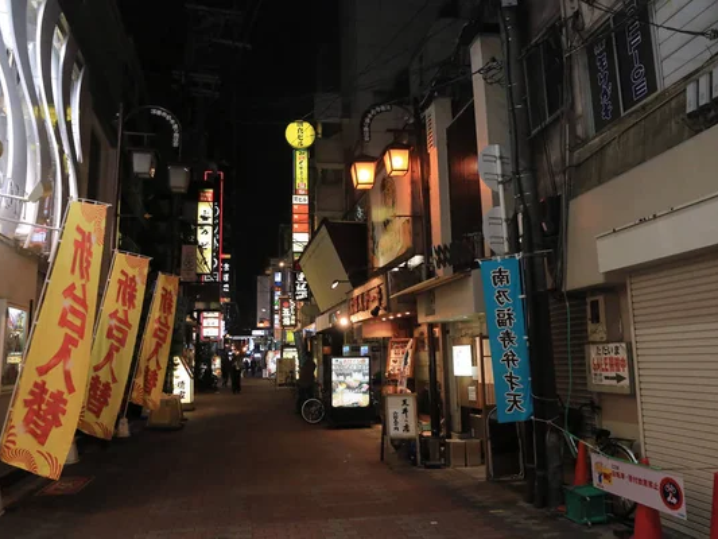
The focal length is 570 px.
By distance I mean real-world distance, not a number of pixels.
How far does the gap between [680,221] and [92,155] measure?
16297 mm

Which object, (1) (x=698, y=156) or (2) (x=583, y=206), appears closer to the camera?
(1) (x=698, y=156)

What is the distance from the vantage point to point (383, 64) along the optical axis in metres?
21.3

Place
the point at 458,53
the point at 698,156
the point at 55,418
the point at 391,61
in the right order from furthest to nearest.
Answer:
the point at 391,61 > the point at 458,53 > the point at 55,418 > the point at 698,156

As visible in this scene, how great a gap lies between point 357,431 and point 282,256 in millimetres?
37577

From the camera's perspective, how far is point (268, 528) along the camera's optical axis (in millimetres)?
7111

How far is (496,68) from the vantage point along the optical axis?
10170 mm

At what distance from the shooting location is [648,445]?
23.2 ft

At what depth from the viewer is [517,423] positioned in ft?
28.6

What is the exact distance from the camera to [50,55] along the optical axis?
1259cm

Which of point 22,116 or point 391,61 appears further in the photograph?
point 391,61

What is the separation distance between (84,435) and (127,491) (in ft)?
19.2

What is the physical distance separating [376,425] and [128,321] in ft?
28.9

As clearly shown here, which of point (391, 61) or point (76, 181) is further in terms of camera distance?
point (391, 61)

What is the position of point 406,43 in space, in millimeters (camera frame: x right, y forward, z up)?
(1730, 20656, 8254)

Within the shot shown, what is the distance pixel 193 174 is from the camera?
29.8 meters

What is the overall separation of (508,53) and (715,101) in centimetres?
339

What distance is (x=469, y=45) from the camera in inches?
465

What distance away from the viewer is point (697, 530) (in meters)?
6.15

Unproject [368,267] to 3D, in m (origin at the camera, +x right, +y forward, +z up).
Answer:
(0.34, 20.14, 0.07)

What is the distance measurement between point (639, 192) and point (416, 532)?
500 cm

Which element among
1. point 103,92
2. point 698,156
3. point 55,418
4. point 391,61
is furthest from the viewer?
point 391,61

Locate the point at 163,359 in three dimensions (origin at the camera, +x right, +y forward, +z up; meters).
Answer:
(-5.14, 15.00, -2.36)
